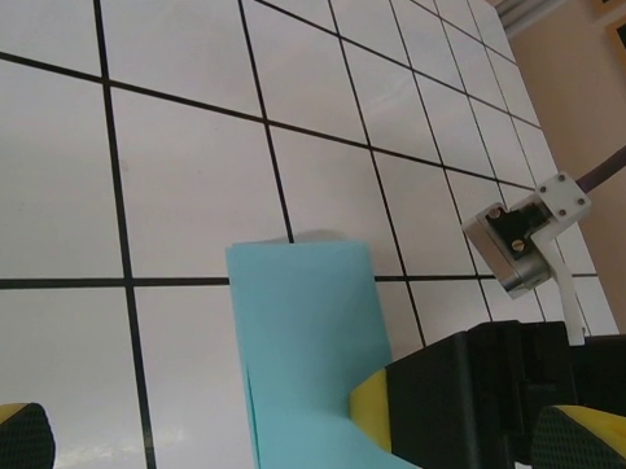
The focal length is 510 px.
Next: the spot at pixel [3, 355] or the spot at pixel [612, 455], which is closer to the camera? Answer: spot at pixel [612, 455]
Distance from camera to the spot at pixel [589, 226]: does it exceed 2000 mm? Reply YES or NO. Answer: NO.
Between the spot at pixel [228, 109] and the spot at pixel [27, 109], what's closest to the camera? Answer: spot at pixel [27, 109]
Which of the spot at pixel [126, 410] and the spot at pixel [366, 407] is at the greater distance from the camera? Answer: spot at pixel [366, 407]
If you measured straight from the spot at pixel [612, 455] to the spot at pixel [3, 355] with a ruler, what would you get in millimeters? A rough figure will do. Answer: 178
